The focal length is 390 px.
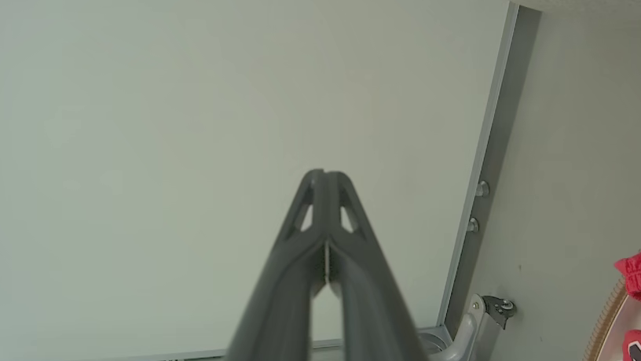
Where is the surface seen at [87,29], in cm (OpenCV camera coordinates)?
(-37.3, -24.3, 60.7)

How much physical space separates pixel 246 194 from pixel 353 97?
0.29 meters

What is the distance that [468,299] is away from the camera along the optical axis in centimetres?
105.7

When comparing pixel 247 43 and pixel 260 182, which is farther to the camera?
pixel 260 182

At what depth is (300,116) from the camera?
0.72 meters

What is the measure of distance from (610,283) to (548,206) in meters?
0.18

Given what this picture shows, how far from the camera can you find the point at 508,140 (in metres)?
0.85

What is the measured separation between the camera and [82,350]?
96.4 centimetres

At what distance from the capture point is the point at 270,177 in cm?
78.1

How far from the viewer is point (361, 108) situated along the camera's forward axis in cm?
73.3

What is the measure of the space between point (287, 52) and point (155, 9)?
218mm

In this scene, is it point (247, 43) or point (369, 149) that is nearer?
point (247, 43)

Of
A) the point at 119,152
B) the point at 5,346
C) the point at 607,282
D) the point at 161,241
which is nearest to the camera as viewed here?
the point at 607,282

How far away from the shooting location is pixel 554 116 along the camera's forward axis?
0.70 m

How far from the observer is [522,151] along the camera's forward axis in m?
0.80

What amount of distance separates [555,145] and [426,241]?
349 mm

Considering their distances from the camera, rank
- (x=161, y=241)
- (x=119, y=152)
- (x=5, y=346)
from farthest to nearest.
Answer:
(x=5, y=346) > (x=161, y=241) > (x=119, y=152)

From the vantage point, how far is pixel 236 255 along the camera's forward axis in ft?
2.85

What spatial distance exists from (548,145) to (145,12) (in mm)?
742

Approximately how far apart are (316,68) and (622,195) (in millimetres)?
518

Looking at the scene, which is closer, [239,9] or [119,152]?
[239,9]

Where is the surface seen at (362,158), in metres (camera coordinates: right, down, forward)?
(0.086, -0.047, 0.788)

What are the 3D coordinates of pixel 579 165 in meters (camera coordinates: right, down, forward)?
(0.435, -0.026, 0.649)
